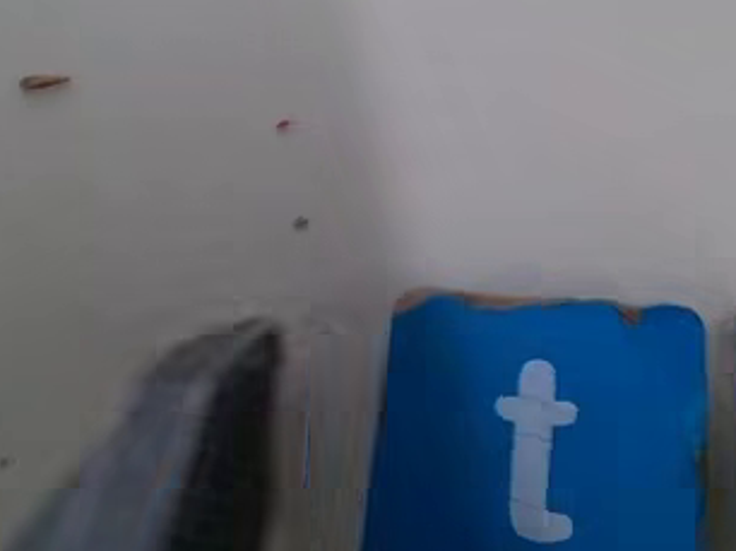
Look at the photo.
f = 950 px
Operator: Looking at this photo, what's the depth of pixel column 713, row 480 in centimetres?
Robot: Roughly 10.2 centimetres.
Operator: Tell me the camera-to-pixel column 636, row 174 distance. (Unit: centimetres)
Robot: Its depth is about 11.5 centimetres.
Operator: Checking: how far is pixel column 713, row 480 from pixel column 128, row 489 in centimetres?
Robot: Just about 6.4 centimetres.
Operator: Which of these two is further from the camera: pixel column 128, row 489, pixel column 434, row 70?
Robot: It's pixel column 434, row 70.
